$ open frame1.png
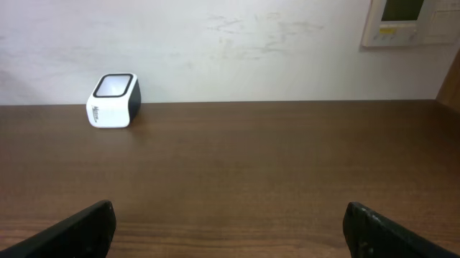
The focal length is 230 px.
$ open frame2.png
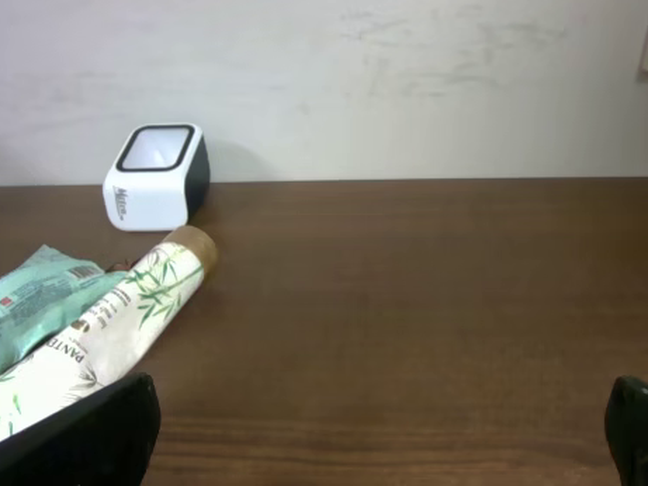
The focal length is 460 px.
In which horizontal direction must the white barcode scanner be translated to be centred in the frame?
Right

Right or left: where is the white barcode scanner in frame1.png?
Left

